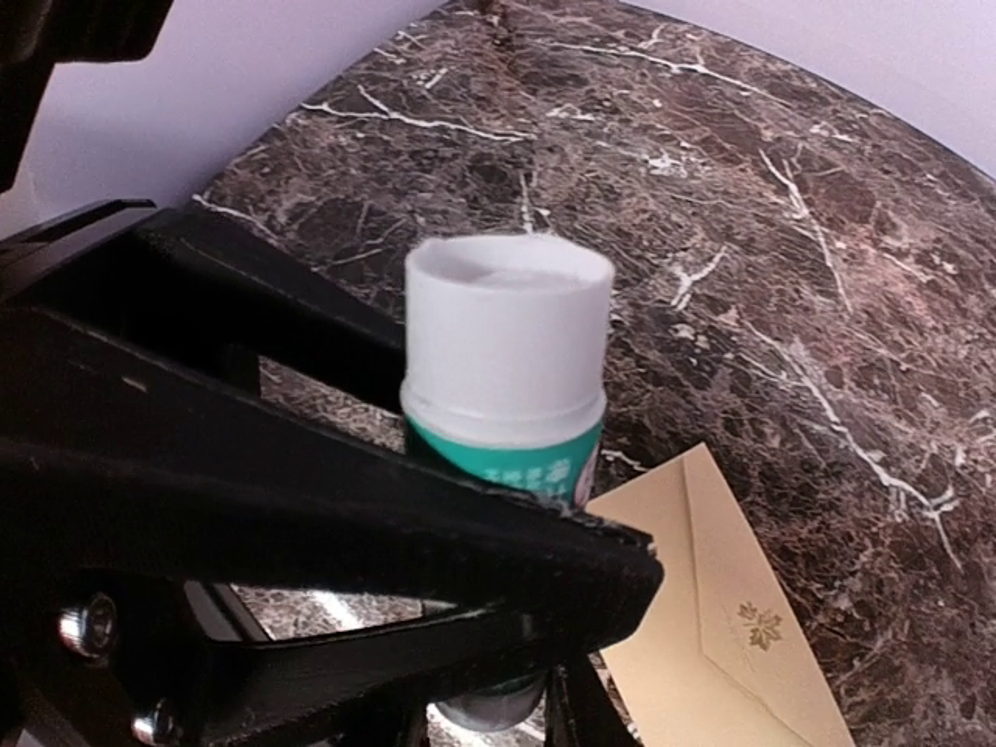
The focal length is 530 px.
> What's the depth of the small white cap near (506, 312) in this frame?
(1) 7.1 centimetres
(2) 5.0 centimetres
2
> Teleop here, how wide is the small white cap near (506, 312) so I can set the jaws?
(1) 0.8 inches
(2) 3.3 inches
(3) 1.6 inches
1
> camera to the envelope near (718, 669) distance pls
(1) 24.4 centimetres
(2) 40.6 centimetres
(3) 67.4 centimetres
1
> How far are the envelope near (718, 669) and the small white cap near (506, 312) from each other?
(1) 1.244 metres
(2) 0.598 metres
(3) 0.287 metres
3
